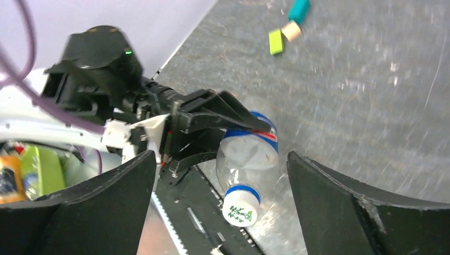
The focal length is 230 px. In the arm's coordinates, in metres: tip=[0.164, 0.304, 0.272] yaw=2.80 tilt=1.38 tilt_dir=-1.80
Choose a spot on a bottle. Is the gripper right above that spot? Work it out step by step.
Bottle: pixel (247, 168)
Where the gripper would land: (306, 205)
Offset right in the picture ≈ -0.015 m
Offset up in the picture ≈ 0.013 m
Picture right, in the arm's axes = (cos(yaw), sin(yaw)) = (cos(2.80), sin(2.80)) = (-0.942, 0.335)
Picture up, in the arm's axes = (-sin(yaw), cos(yaw)) = (-0.335, -0.942)
Move = offset right × picture right + offset up × picture up = -0.015 × (-0.942, 0.335) + 0.013 × (-0.335, -0.942) = (0.010, -0.017) m
Goal = tip + move = (0.164, 0.304) + (0.010, -0.017) = (0.174, 0.287) m
Length of the move = √(0.010² + (-0.017)²) = 0.01972 m
Lined up (within 0.02 m)? 0.01972 < 0.02, so yes
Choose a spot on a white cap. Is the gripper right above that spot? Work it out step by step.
White cap: pixel (241, 203)
Where the gripper would land: (306, 205)
Offset right in the picture ≈ -0.010 m
Offset up in the picture ≈ -0.024 m
Picture right, in the arm's axes = (cos(yaw), sin(yaw)) = (cos(2.80), sin(2.80)) = (-0.942, 0.335)
Picture up, in the arm's axes = (-sin(yaw), cos(yaw)) = (-0.335, -0.942)
Move = offset right × picture right + offset up × picture up = -0.010 × (-0.942, 0.335) + (-0.024) × (-0.335, -0.942) = (0.017, 0.019) m
Goal = tip + move = (0.164, 0.304) + (0.017, 0.019) = (0.181, 0.323) m
Length of the move = √(0.017² + 0.019²) = 0.025 m
Lined up (within 0.02 m)? 0.025 ≥ 0.02, so no
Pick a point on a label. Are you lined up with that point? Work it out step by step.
Label: pixel (269, 136)
Where the gripper would land: (306, 205)
Offset right in the picture ≈ -0.009 m
Offset up in the picture ≈ 0.067 m
Picture right, in the arm's axes = (cos(yaw), sin(yaw)) = (cos(2.80), sin(2.80)) = (-0.942, 0.335)
Picture up, in the arm's axes = (-sin(yaw), cos(yaw)) = (-0.335, -0.942)
Move = offset right × picture right + offset up × picture up = -0.009 × (-0.942, 0.335) + 0.067 × (-0.335, -0.942) = (-0.014, -0.066) m
Goal = tip + move = (0.164, 0.304) + (-0.014, -0.066) = (0.150, 0.238) m
Length of the move = √((-0.014)² + (-0.066)²) = 0.067 m
Lined up (within 0.02 m)? 0.067 ≥ 0.02, so no
